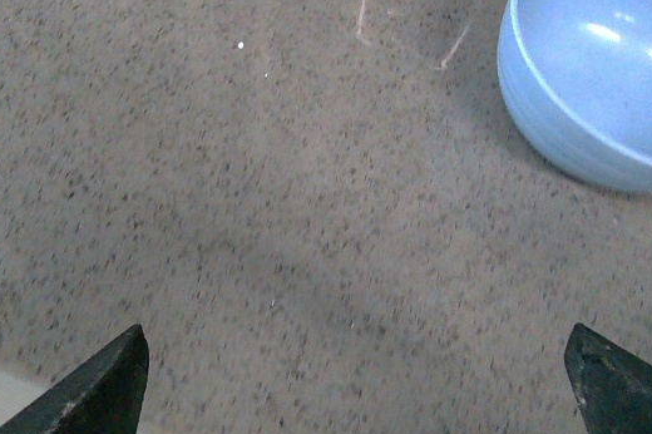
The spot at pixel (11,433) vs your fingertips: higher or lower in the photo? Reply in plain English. In the photo, the spot at pixel (11,433) appears lower than the fingertips.
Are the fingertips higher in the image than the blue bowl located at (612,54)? No.
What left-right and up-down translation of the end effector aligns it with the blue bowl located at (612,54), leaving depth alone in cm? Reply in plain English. The offset is 16.2 centimetres right and 2.0 centimetres up.
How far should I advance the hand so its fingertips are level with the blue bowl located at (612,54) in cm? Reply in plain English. 21.0 centimetres in the pointing direction.
